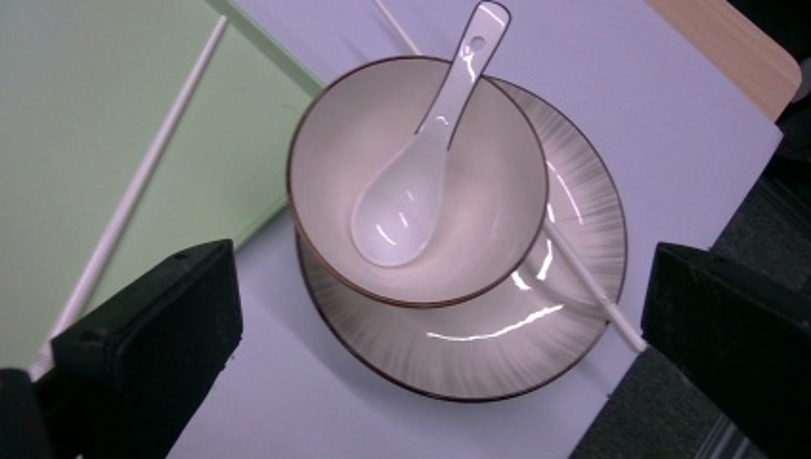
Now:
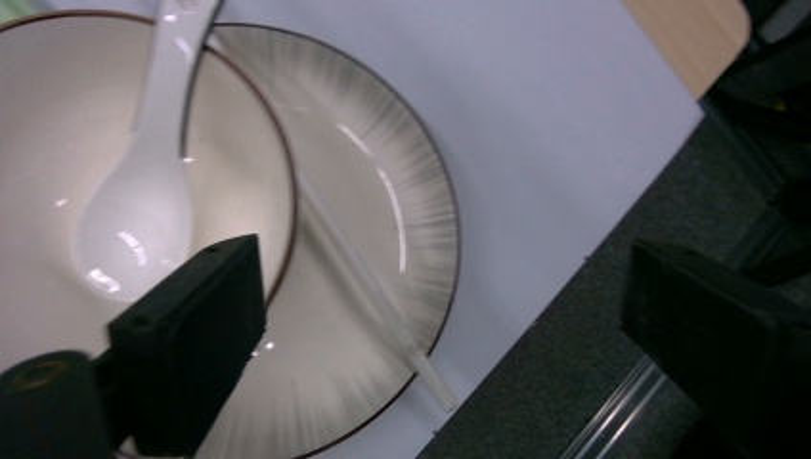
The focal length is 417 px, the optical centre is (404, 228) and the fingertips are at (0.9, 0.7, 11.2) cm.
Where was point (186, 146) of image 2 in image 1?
[452, 142]
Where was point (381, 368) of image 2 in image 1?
[573, 326]
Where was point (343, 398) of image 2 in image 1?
[545, 349]
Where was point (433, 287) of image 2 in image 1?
[608, 259]
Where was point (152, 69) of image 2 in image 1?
[447, 89]
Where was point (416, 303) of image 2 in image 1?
[594, 273]
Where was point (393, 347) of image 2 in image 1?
[586, 305]
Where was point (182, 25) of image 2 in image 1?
[474, 60]
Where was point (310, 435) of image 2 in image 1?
[527, 374]
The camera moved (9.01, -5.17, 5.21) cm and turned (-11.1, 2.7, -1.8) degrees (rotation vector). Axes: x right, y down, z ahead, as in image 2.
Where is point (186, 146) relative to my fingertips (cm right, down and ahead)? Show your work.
Same point in image 1: (452, 142)
Lens distortion: small
Without the rotation = (452, 142) rotated by (11.1, -2.7, 1.8) degrees = (439, 55)
Shift in x = 439 - 186 = 253 px
Pixels from centre = 439 - 404 = 35 px
Depth = (focal length · move right - pixels from centre · move ahead) / shift = (417 · 9.01 - 35 · 5.21) / 253 = (3757.17 - 182.35) / 253 = 3574.82 / 253 = 14.1 cm
Right of the camera = (x - centre x) · depth / focal length = (186 - 404) · 14.1 / 417 = -7.4 cm
Down from the camera = (y - centre y) · depth / focal length = (146 - 228) · 14.1 / 417 = -2.8 cm
From the fingertips = (right, down, depth) - fingertips = (-7.4, -2.8, 14.1) - (0.9, 0.7, 11.2) = (-8.3, -3.5, 2.9) cm
If I closed now, would that point be between the fingertips? no
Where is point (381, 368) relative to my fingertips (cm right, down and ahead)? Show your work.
Same point in image 1: (573, 326)
Lens distortion: small
Without the rotation = (573, 326) rotated by (11.1, -2.7, 1.8) degrees = (545, 247)
Shift in x = 545 - 381 = 164 px
Pixels from centre = 545 - 404 = 141 px
Depth = (focal length · move right - pixels from centre · move ahead) / shift = (417 · 9.01 - 141 · 5.21) / 164 = (3757.17 - 734.61) / 164 = 3022.56 / 164 = 18.4 cm
Right of the camera = (x - centre x) · depth / focal length = (381 - 404) · 18.4 / 417 = -1.0 cm
Down from the camera = (y - centre y) · depth / focal length = (368 - 228) · 18.4 / 417 = 6.2 cm
From the fingertips = (right, down, depth) - fingertips = (-1.0, 6.2, 18.4) - (0.9, 0.7, 11.2) = (-1.9, 5.5, 7.2) cm
If I closed now, would that point be between the fingertips? no
